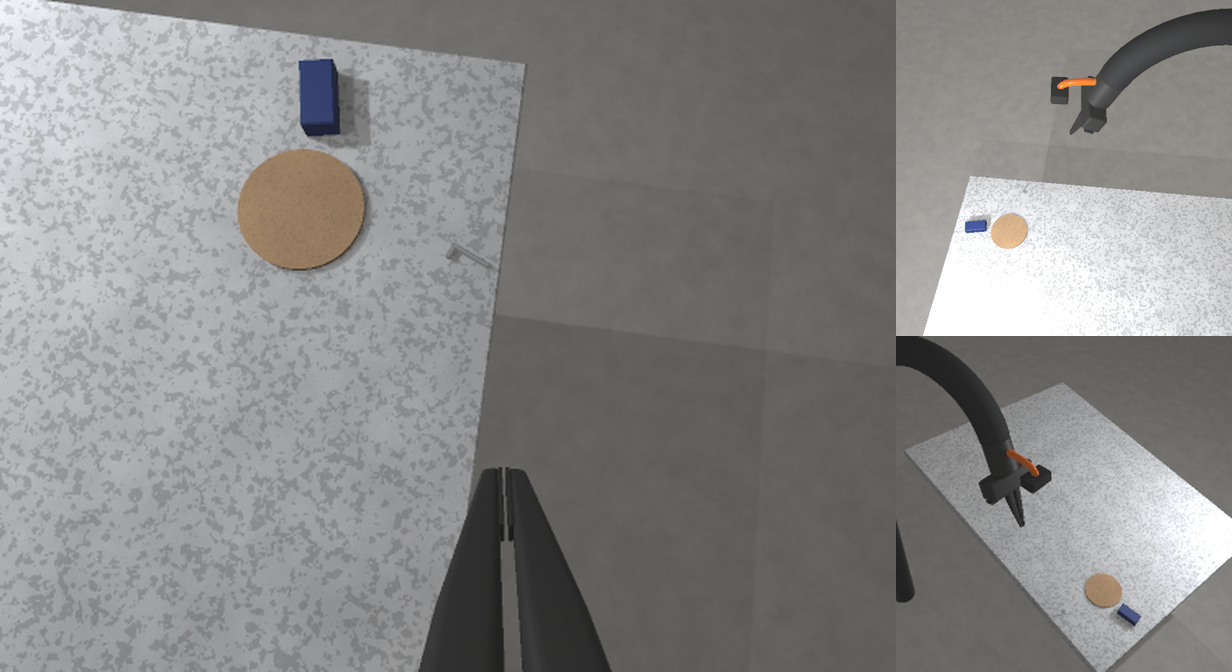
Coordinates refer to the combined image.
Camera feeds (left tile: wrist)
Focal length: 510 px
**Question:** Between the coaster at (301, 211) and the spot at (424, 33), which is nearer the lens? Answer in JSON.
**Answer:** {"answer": "coaster at (301, 211)"}

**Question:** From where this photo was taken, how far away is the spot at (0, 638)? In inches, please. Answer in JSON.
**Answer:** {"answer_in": 14.6}

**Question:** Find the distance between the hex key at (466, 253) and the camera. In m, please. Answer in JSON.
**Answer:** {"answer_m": 0.397}

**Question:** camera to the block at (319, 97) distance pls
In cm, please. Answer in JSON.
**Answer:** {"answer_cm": 40.7}

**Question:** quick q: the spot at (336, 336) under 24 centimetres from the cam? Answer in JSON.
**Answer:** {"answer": false}

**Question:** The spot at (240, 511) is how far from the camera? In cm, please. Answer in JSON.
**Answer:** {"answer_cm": 37.7}

